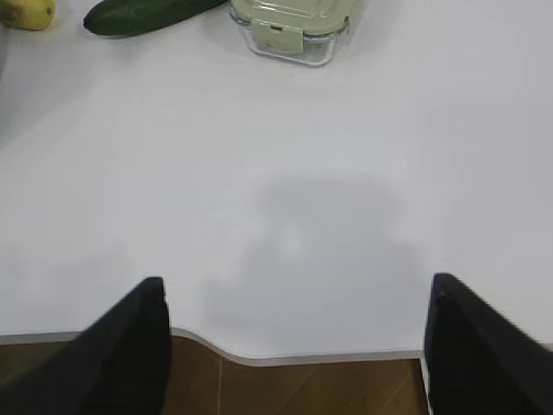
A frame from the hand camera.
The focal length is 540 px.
Question: Distance from camera to point 544,59 minus distance to point 101,388: what is it (cm)?
Answer: ~39.7 centimetres

Question: What's the depth of point 55,299 in this frame (cm)?
Answer: ~37.9 centimetres

Question: which is nearer, point 29,141 or point 304,307
Answer: point 304,307

Question: What's the range from the camera to point 81,100 (cm)?
Answer: ~48.6 centimetres

Question: I'd like to know the distance between point 304,307 and point 86,243. In cm, please.
Answer: ~16.8 centimetres

Question: From this vantage point, how far off is point 86,243 (cm)?
Answer: ~40.2 centimetres

